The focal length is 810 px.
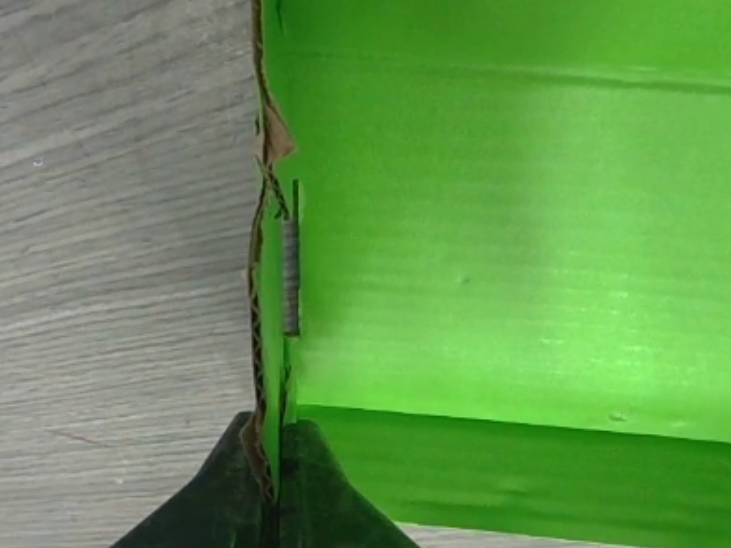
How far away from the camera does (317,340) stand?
0.509ft

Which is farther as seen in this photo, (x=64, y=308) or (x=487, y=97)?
(x=64, y=308)

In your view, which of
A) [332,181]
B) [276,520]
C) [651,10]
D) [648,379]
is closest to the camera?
[276,520]

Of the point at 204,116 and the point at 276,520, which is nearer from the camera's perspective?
the point at 276,520

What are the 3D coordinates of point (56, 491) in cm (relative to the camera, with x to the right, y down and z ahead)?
(-8.4, 5.9, 20.9)

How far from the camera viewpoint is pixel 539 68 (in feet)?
0.39

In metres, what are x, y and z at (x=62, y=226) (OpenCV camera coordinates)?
(-0.057, -0.009, 0.148)

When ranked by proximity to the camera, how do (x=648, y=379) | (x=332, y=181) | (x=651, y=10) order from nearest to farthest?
1. (x=651, y=10)
2. (x=332, y=181)
3. (x=648, y=379)

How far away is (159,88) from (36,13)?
0.070 ft

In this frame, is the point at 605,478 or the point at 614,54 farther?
the point at 605,478

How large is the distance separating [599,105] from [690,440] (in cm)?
7.6

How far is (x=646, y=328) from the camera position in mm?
147

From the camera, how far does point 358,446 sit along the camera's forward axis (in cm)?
16.1

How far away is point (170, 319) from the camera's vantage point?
16.1cm

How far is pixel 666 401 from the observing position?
158mm

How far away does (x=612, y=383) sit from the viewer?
156 millimetres

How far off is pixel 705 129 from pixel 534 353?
50mm

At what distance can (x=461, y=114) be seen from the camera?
0.409 feet

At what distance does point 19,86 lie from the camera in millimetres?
129

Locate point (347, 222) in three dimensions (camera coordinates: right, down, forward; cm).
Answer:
(-0.3, -0.9, 13.8)

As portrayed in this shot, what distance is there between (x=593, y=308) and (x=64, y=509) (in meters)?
0.15

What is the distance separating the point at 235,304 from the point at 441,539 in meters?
0.08

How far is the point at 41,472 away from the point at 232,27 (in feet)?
0.46
